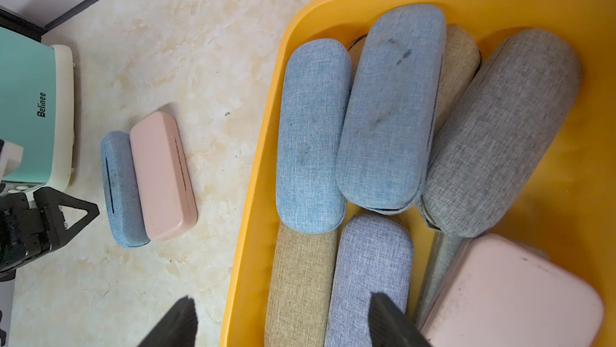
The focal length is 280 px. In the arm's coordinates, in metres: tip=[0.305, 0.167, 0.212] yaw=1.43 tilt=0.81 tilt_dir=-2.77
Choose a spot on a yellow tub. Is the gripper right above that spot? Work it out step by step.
Yellow tub: at (582, 213)
Spot straight below the gripper: (370, 261)
Error right in the image ≈ 0.141 m
Error up in the image ≈ 0.037 m
Image right, in the arm's axes = (cos(yaw), sin(yaw)) = (cos(1.43), sin(1.43)) = (0.140, 0.990)
Image up, in the arm's axes = (-sin(yaw), cos(yaw)) = (-0.990, 0.140)
Move = error right · image right + error up · image up = 0.141 · (0.140, 0.990) + 0.037 · (-0.990, 0.140) = (-0.017, 0.145) m
Target = tip + move = (0.305, 0.167) + (-0.017, 0.145) = (0.288, 0.312) m
Length of the move = √((-0.017)² + 0.145²) = 0.146 m
Lined up (within 0.02 m)? 0.146 ≥ 0.02, so no
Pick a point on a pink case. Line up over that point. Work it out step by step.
Pink case: at (157, 145)
Spot straight below the gripper: (370, 261)
Error right in the image ≈ -0.284 m
Error up in the image ≈ 0.125 m
Image right, in the arm's axes = (cos(yaw), sin(yaw)) = (cos(1.43), sin(1.43)) = (0.140, 0.990)
Image up, in the arm's axes = (-sin(yaw), cos(yaw)) = (-0.990, 0.140)
Move = error right · image right + error up · image up = -0.284 · (0.140, 0.990) + 0.125 · (-0.990, 0.140) = (-0.164, -0.264) m
Target = tip + move = (0.305, 0.167) + (-0.164, -0.264) = (0.141, -0.097) m
Length of the move = √((-0.164)² + (-0.264)²) = 0.311 m
Lined up to begin with (within 0.02 m)? 0.311 ≥ 0.02, so no
